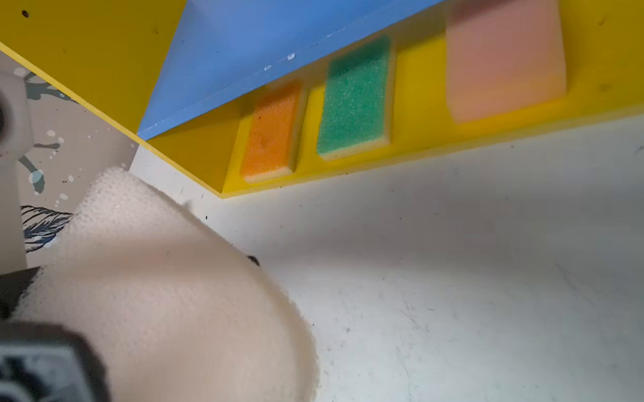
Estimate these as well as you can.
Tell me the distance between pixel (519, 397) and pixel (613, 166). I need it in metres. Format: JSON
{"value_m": 0.147}
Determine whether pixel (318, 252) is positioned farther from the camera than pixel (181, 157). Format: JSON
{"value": false}
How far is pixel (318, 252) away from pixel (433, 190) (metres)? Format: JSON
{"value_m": 0.113}
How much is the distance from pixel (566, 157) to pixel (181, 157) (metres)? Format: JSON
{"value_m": 0.359}
